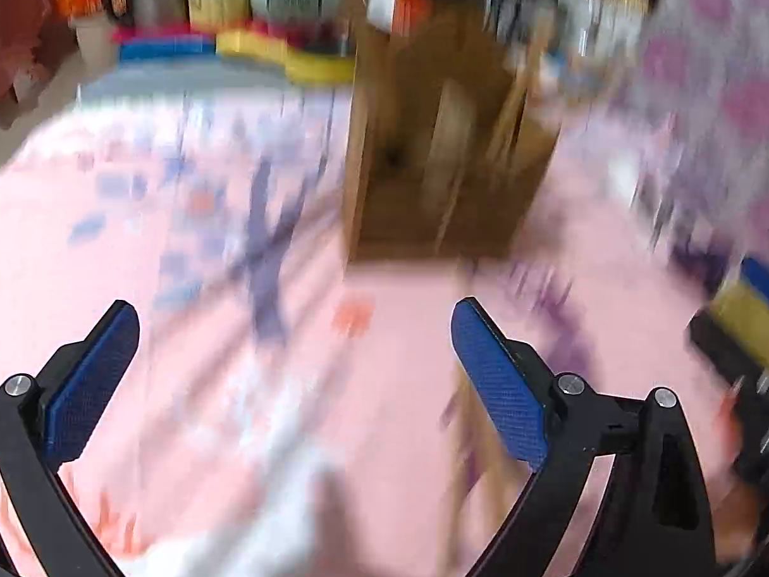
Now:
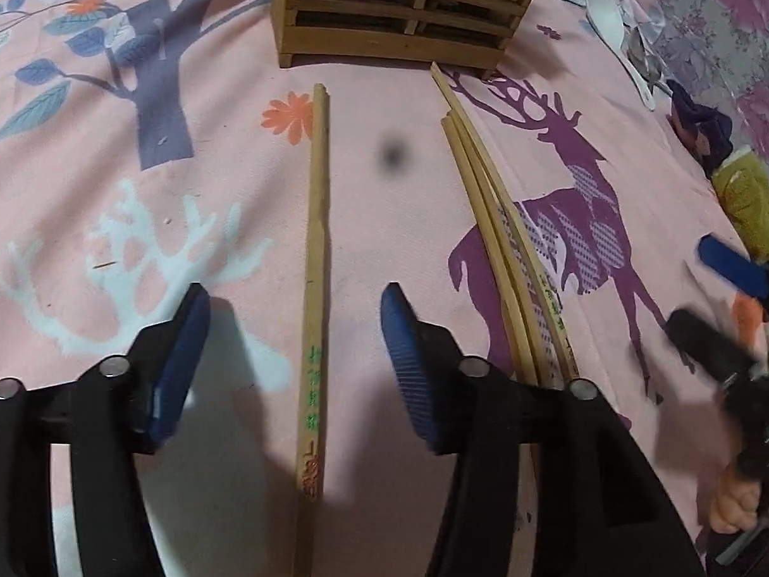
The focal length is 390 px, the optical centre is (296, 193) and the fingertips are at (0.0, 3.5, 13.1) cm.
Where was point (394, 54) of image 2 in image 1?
[429, 253]
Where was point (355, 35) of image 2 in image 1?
[399, 246]
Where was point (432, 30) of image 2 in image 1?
[456, 235]
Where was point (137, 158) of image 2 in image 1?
[252, 343]
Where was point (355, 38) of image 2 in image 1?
[399, 248]
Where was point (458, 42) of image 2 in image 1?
[476, 241]
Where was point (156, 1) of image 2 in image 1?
[256, 215]
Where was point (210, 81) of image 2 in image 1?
[299, 289]
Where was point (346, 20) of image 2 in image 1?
[394, 236]
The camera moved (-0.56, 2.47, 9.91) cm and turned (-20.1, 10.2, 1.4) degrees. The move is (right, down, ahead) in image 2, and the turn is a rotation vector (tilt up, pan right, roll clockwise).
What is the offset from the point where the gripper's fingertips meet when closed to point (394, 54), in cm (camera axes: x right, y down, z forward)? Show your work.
Match in image 1: (429, 253)
Lens distortion: too large to triangulate
Depth ≈ 20.4 cm
Right of the camera ≈ 5.5 cm
Down from the camera ≈ -7.8 cm
From the fingertips = (right, down, depth) - fingertips = (5.5, -7.8, 20.4) - (0.0, 3.5, 13.1) = (5.5, -11.3, 7.3) cm
Would the fingertips close on that exact spot? no
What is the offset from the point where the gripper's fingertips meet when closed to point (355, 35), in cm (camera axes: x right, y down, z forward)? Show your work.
Match in image 1: (399, 246)
Lens distortion: too large to triangulate
Depth ≈ 19.0 cm
Right of the camera ≈ 3.0 cm
Down from the camera ≈ -8.2 cm
From the fingertips = (right, down, depth) - fingertips = (3.0, -8.2, 19.0) - (0.0, 3.5, 13.1) = (3.0, -11.7, 5.9) cm
Would the fingertips close on that exact spot? no
